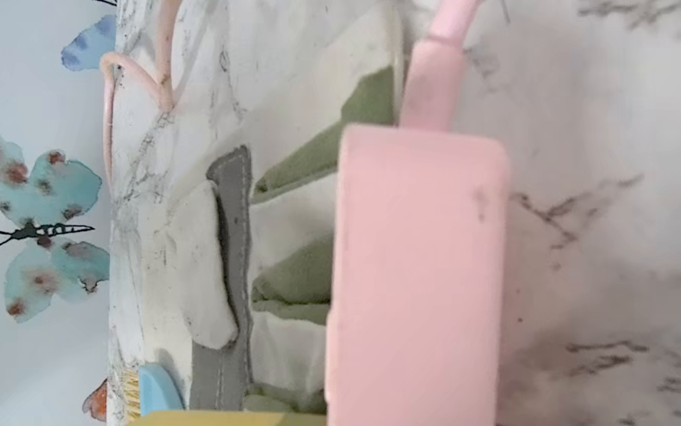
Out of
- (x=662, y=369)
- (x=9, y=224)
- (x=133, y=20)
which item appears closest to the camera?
(x=662, y=369)

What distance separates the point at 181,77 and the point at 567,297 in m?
0.257

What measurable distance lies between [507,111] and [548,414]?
6.0 cm

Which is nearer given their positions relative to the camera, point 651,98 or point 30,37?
point 651,98

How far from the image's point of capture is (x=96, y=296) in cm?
51.3

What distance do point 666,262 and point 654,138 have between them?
0.020 m

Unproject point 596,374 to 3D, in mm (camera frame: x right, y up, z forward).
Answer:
(47, -28, 88)

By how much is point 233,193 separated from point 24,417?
40.4cm

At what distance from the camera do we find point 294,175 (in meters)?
0.174

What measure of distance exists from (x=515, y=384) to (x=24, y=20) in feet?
1.704

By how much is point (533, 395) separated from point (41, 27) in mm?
521

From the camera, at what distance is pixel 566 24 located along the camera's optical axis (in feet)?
0.340

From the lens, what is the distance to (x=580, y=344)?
0.091m

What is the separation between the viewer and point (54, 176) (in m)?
0.499

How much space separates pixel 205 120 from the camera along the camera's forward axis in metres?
0.270

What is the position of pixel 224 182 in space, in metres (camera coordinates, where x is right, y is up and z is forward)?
(-0.047, 0.010, 0.227)

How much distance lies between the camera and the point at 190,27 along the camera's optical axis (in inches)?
11.64

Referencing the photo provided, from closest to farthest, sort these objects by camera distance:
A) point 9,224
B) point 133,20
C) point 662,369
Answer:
1. point 662,369
2. point 133,20
3. point 9,224

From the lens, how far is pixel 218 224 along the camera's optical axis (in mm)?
225

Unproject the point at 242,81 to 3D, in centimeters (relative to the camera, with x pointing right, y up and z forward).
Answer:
(-4.0, 4.9, 23.4)

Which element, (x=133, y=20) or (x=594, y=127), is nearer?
(x=594, y=127)

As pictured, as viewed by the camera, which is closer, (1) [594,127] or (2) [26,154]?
(1) [594,127]

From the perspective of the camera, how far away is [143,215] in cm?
36.2
